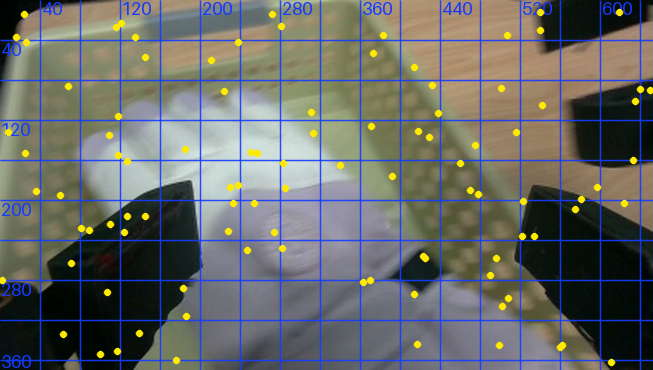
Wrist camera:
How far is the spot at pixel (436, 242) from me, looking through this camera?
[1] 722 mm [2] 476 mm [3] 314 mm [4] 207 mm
[4] 207 mm
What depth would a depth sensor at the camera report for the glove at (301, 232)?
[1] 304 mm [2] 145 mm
[2] 145 mm
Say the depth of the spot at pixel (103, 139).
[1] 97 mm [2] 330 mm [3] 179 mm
[3] 179 mm
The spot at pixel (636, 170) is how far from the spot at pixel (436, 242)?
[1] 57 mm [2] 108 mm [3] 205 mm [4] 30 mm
[3] 205 mm
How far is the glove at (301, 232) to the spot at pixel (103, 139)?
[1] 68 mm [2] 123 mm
[2] 123 mm
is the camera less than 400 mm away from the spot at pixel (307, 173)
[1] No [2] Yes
[2] Yes
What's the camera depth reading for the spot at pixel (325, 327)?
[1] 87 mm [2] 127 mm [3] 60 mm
[2] 127 mm
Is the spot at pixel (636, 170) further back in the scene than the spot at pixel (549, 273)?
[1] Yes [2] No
[1] Yes
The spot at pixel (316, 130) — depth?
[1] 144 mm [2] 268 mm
[2] 268 mm
